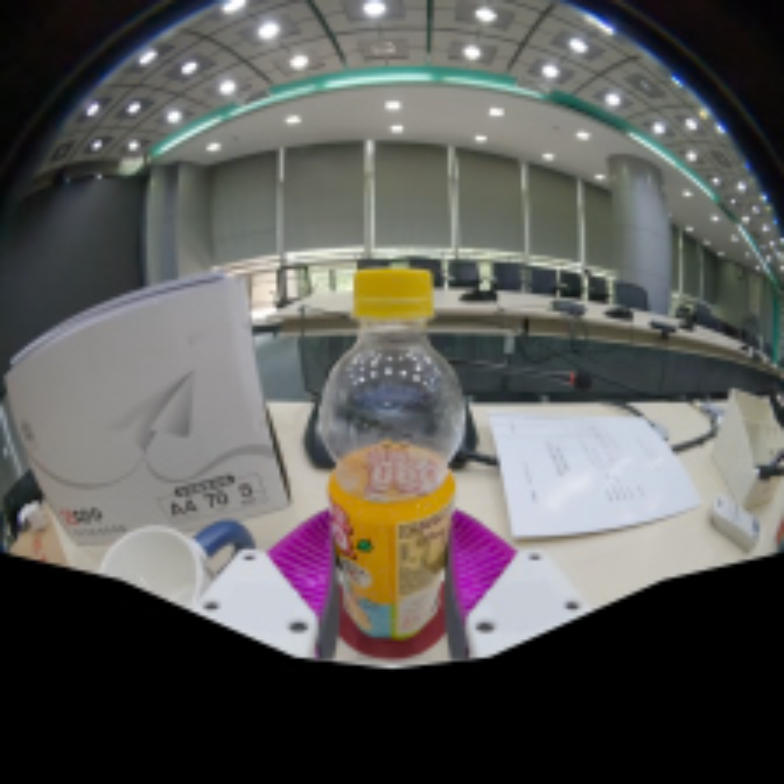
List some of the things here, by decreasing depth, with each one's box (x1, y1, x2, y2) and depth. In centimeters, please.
1. black chair: [588, 273, 609, 304]; 481.6 cm
2. black chair: [556, 270, 584, 298]; 479.0 cm
3. black chair: [528, 266, 556, 294]; 456.7 cm
4. black chair: [448, 259, 480, 287]; 443.2 cm
5. black chair: [494, 262, 522, 290]; 436.6 cm
6. black chair: [612, 280, 648, 312]; 246.7 cm
7. white paper sheet: [490, 413, 700, 539]; 29.5 cm

